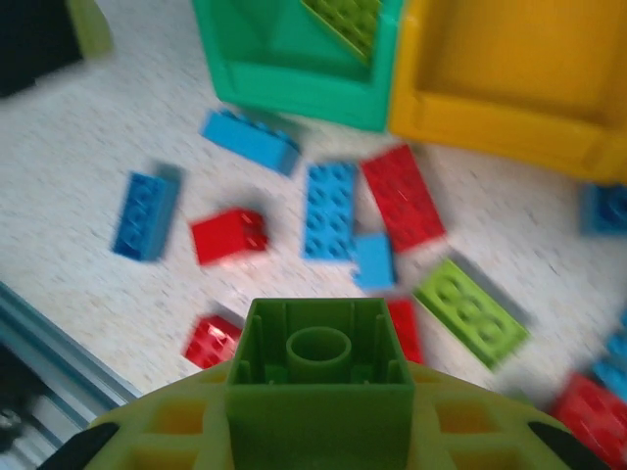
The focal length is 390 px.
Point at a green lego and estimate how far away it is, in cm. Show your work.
Pixel: (449, 294)
Edge pixels: (430, 275), (511, 352)
Span in the image = sqrt((511 - 430)**2 + (352 - 275)**2) = 112 px
Actual span ~ 6.2 cm
Distance from the camera = focal length * actual span / span in the image = 390 * 6.2 / 112 = 21.6 cm
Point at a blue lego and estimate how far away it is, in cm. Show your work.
Pixel: (151, 196)
Edge pixels: (135, 260), (156, 177)
Span in the image = sqrt((156 - 135)**2 + (260 - 177)**2) = 86 px
Actual span ~ 6.4 cm
Distance from the camera = focal length * actual span / span in the image = 390 * 6.4 / 86 = 29.0 cm
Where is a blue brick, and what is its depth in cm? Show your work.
Pixel: (270, 149)
Edge pixels: (207, 120), (297, 159)
Span in the image = sqrt((297 - 207)**2 + (159 - 120)**2) = 98 px
Actual span ~ 6.6 cm
Distance from the camera = focal length * actual span / span in the image = 390 * 6.6 / 98 = 26.3 cm
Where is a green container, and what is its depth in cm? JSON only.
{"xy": [275, 69], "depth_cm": 23.5}
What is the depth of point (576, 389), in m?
0.20
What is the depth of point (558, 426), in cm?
6.1
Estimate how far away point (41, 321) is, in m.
0.33
